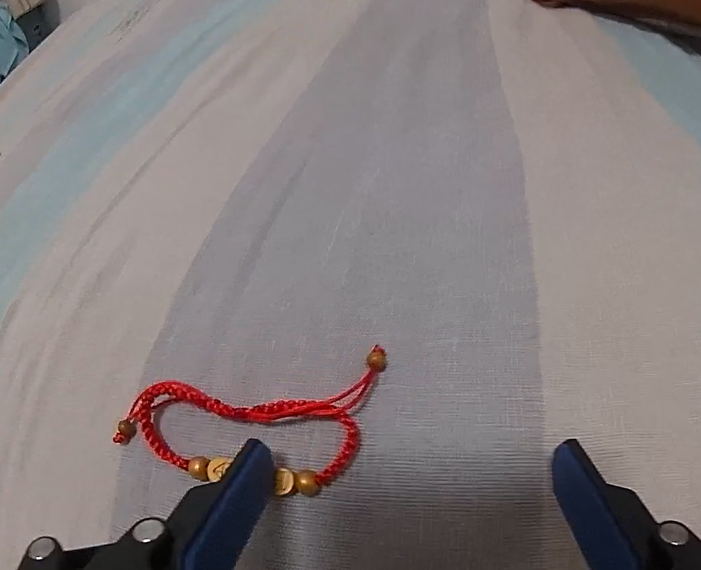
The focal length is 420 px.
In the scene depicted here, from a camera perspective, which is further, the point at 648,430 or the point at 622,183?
the point at 622,183

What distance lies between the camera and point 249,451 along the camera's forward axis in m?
0.103

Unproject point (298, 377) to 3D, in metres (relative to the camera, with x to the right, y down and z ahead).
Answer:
(-0.018, 0.031, 0.142)

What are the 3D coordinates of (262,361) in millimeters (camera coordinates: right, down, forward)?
(-32, 27, 148)

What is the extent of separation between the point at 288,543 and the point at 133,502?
61mm

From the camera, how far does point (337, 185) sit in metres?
0.205

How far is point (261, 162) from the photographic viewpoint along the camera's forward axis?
0.758ft

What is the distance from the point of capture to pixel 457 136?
0.735 feet

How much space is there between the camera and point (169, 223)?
0.209 m

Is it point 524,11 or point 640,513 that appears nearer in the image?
point 640,513

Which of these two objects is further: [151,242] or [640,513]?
[151,242]

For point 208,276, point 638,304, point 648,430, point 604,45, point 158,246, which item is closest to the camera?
point 648,430

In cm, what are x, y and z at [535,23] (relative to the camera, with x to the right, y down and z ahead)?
(18.9, -30.2, 37.0)

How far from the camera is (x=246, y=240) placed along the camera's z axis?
0.620ft

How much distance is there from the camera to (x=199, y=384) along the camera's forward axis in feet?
0.478

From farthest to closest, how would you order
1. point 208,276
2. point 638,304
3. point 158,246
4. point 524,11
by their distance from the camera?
point 524,11 > point 158,246 > point 208,276 > point 638,304

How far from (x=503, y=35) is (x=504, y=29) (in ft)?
0.079

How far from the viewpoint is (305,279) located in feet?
0.553

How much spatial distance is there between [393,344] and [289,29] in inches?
16.20

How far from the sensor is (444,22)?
37.3cm

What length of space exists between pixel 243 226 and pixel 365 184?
6.2cm

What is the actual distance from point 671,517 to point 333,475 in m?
0.112

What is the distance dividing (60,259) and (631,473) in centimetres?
30.3
